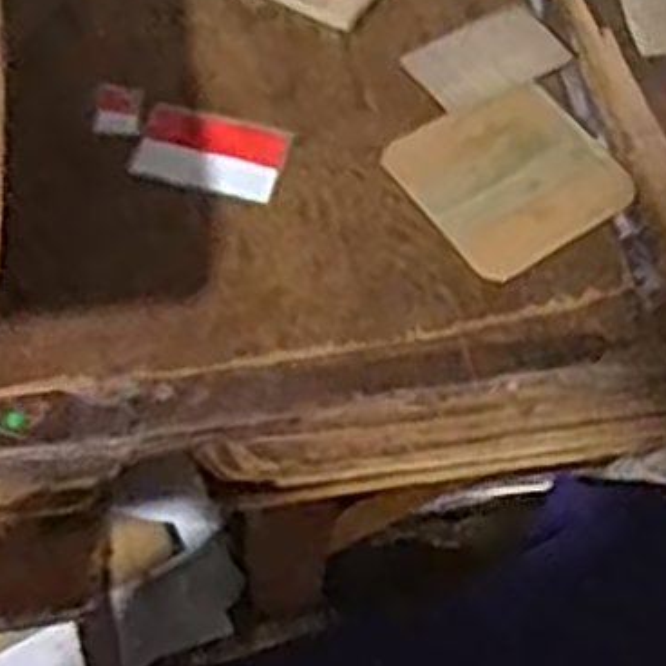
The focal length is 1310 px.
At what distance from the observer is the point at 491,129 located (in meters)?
0.758

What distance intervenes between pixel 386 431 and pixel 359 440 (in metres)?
0.016

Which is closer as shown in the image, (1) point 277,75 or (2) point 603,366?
(2) point 603,366

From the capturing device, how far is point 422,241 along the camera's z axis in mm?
726

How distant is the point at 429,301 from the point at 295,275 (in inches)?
2.90

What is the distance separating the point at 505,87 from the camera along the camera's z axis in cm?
77.8

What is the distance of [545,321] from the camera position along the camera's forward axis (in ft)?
2.319

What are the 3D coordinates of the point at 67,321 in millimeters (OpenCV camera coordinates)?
(-139, -6, 685)

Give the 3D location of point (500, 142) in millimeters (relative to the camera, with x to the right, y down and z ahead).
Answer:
(97, -111, 754)

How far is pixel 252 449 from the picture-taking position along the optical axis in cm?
70.2

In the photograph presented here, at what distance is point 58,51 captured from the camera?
74.3 cm

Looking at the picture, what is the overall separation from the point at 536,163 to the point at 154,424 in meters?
0.266

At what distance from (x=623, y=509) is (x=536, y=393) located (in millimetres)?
76

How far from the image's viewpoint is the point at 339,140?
762 mm

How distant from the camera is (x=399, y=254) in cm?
72.1

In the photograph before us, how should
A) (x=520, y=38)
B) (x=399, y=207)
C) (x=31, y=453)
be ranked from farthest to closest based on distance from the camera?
(x=520, y=38) > (x=399, y=207) > (x=31, y=453)

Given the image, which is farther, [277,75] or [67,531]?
[277,75]

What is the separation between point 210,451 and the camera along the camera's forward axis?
2.319ft

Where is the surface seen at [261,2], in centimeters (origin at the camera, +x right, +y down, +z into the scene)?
(-4.5, -20.9, 81.9)

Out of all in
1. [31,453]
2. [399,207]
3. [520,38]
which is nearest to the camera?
[31,453]

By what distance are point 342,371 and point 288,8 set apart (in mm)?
264

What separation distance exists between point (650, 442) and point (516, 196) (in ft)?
0.555
